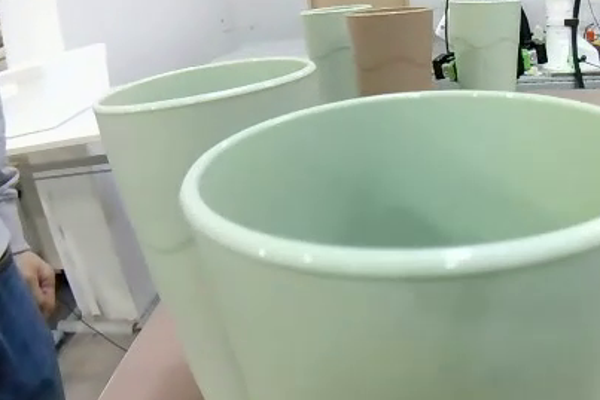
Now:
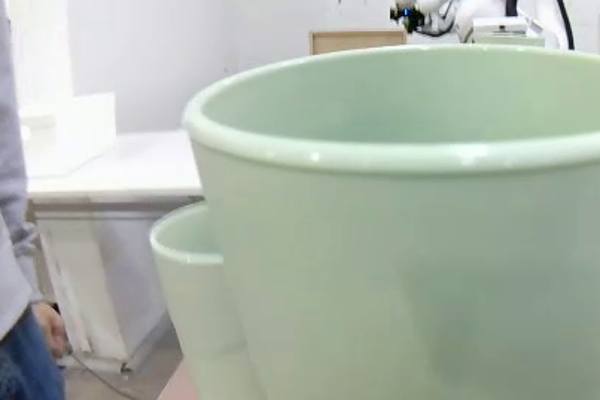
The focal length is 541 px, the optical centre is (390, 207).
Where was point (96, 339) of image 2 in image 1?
[105, 302]
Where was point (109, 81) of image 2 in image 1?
[101, 35]
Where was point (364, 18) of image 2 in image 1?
out of view
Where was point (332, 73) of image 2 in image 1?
moved
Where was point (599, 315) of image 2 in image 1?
on the gripper
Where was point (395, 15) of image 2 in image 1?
out of view
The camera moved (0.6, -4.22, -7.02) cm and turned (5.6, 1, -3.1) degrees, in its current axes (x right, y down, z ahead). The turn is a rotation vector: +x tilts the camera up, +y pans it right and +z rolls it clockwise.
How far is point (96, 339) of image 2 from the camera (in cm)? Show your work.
In image 1: (105, 302)
Lens distortion: too large to triangulate
Estimated depth: about 197.9 cm
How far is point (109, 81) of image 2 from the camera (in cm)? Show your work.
In image 1: (101, 35)
Lens distortion: too large to triangulate
Estimated depth: about 190.2 cm
